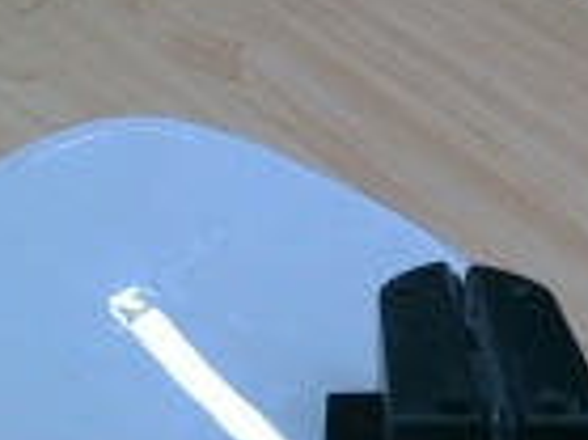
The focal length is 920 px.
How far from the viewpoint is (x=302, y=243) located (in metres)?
0.120

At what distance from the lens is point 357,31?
40.2cm

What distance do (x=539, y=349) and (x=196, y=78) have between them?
0.303 m

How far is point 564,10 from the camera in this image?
0.421 meters

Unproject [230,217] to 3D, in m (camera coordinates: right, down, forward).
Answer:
(-0.008, 0.000, 0.123)

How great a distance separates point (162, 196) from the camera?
12.7cm

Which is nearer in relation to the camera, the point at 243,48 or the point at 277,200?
the point at 277,200

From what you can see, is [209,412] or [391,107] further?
[391,107]

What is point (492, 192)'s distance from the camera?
0.323 m

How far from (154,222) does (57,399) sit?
0.033 meters

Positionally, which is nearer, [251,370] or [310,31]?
[251,370]

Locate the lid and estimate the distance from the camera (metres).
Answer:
(95, 361), 0.097 metres

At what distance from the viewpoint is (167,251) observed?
116 mm

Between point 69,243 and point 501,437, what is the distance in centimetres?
6.1

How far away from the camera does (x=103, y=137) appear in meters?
0.137

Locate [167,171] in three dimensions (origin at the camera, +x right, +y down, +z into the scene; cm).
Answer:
(-1.7, -0.7, 13.2)

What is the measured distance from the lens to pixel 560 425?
7.3 centimetres

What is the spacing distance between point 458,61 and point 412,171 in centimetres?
7.8
